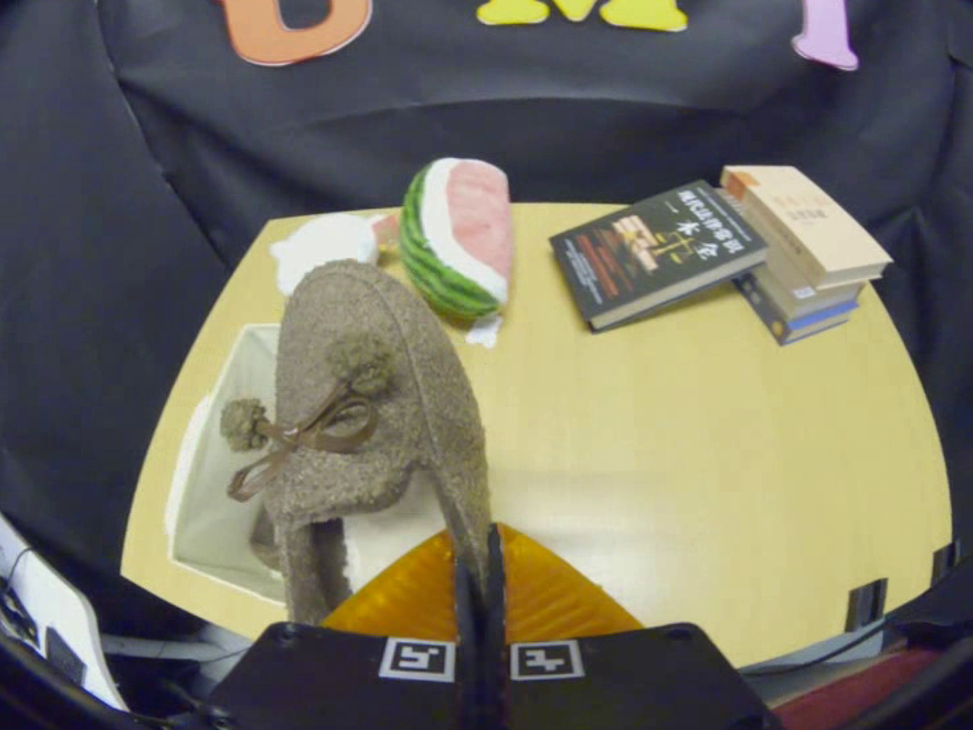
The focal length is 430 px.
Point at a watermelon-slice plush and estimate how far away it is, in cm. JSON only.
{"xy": [459, 230], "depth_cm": 50.3}
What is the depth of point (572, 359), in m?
0.515
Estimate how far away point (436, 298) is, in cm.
50.8
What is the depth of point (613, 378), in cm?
49.0
